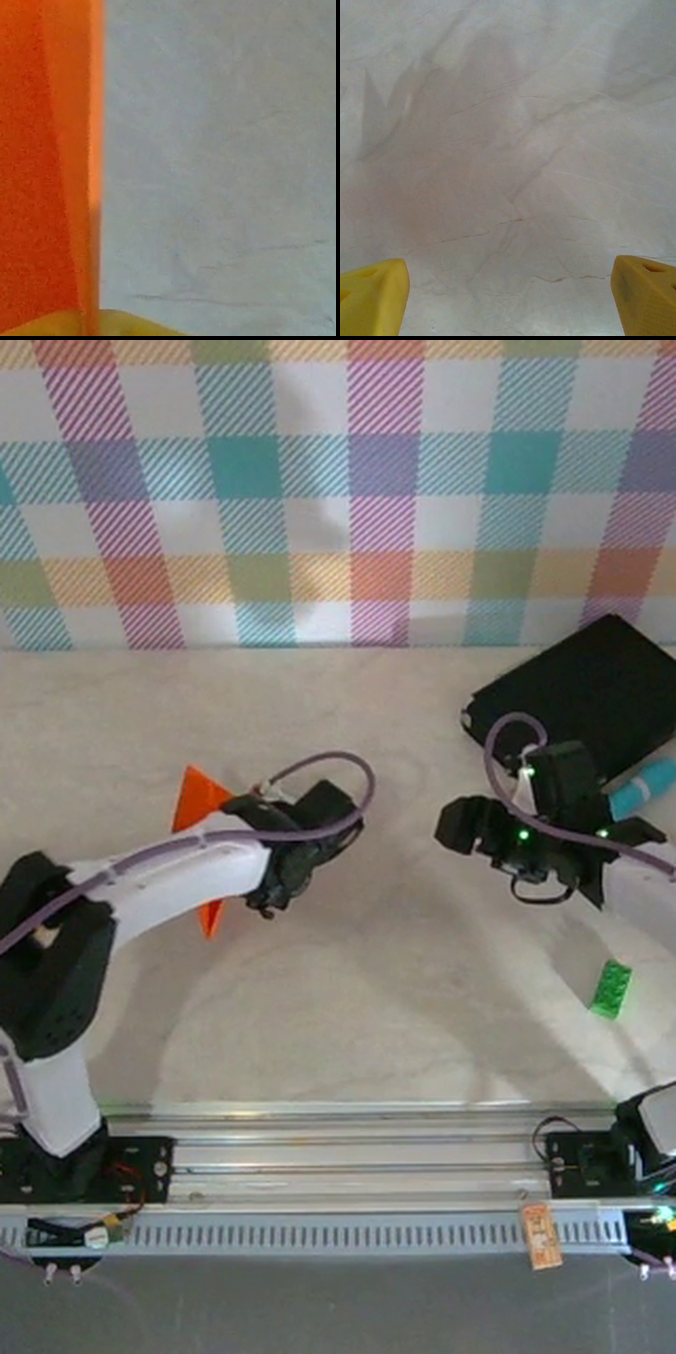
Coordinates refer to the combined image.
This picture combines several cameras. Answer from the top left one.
Guess how far point (228, 21) is from the lens. I need it in centimeters.
=> 16.2 centimeters
What depth does the camera see point (228, 125) at? I need it in centimeters.
=> 16.6 centimeters
In this photo, does point (314, 318) lie less than 21 centimeters from the point the shot was taken from?
=> yes
Find the distance between point (228, 125) and point (241, 182). I need it in centimeters.
=> 1.6 centimeters
Estimate how far from the lens point (184, 49) is. I need it in centimeters.
=> 16.8 centimeters
